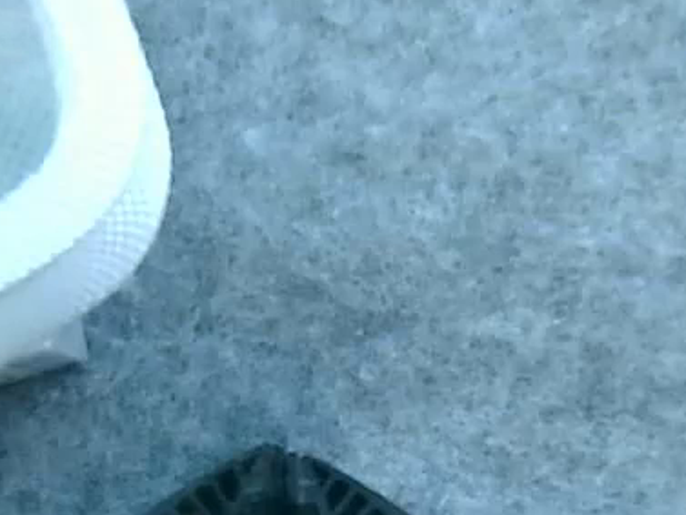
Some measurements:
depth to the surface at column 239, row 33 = 6.0 in
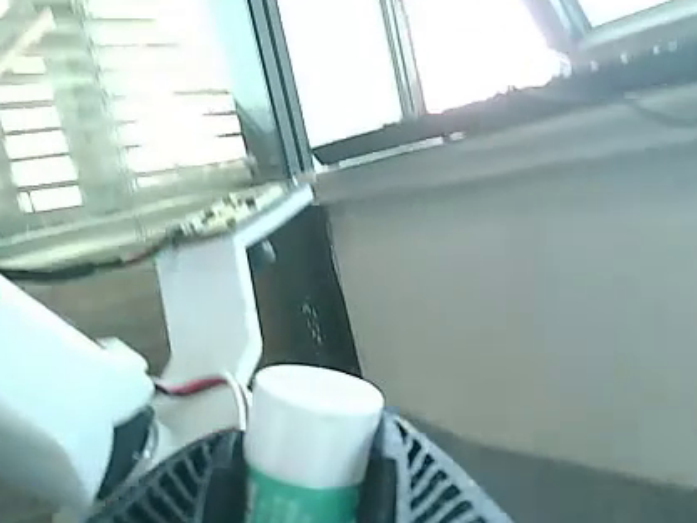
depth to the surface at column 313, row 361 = 32.8 in
